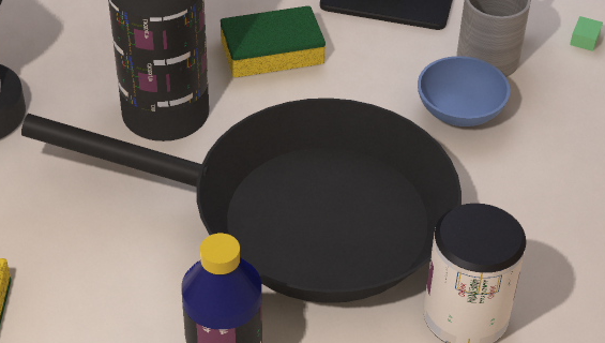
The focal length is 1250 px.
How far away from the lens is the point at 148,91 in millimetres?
1190

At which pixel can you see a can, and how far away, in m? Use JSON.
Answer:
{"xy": [473, 274], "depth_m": 0.994}

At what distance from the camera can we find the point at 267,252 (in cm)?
113.3

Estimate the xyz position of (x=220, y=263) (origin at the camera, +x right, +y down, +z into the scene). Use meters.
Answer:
(-0.062, 0.068, 0.936)

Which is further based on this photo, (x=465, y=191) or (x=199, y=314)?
(x=465, y=191)

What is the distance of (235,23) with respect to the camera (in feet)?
4.321

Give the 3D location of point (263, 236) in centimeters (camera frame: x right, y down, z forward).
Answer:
(-3.5, 5.9, 114.7)

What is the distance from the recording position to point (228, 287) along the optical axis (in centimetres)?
95.2

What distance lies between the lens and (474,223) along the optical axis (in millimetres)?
1020

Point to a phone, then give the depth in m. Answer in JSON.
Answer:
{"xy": [387, 0], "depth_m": 1.383}

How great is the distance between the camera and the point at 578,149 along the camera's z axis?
1238 millimetres

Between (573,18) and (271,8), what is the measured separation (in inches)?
13.08

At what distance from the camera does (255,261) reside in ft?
3.695

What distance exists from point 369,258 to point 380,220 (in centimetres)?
4.8

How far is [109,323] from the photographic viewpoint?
3.543 ft

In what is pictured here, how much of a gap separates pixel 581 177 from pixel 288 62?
0.322 meters

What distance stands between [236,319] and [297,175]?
0.266 meters
